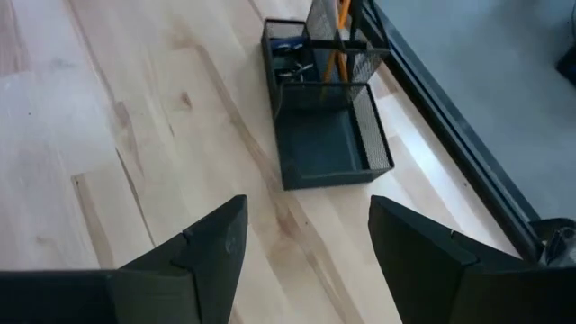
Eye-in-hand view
How far is the orange pencil located at [343, 15] from me, looking through this camera in centimeters? Round it. Just the number.
Answer: 31
